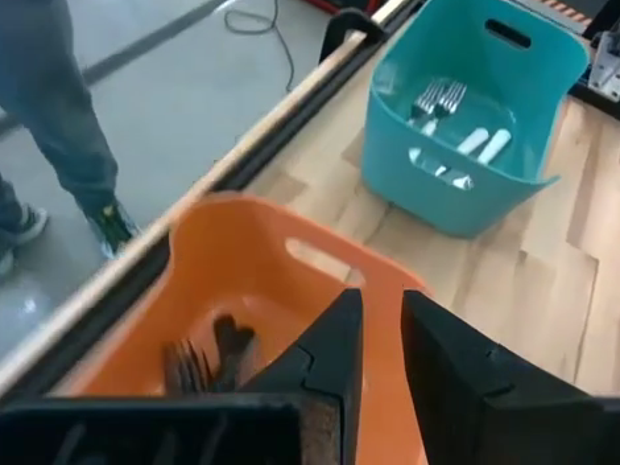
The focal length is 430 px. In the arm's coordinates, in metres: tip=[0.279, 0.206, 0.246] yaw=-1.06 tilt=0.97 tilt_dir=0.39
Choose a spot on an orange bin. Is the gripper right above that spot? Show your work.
Orange bin: pixel (263, 267)
Where the gripper would land: (300, 452)
Offset right in the image ≈ -0.040 m
Offset up in the image ≈ 0.121 m
Image right, in the arm's axes = (cos(yaw), sin(yaw)) = (cos(-1.06), sin(-1.06)) = (0.489, -0.872)
Image up, in the arm's axes = (-sin(yaw), cos(yaw)) = (0.872, 0.489)
Move = offset right · image right + offset up · image up = -0.040 · (0.489, -0.872) + 0.121 · (0.872, 0.489) = (0.086, 0.094) m
New position = tip + move = (0.279, 0.206) + (0.086, 0.094) = (0.365, 0.300) m
Distance to move = √(0.086² + 0.094²) = 0.127 m
Lined up (within 0.02 m)? 0.127 ≥ 0.02, so no
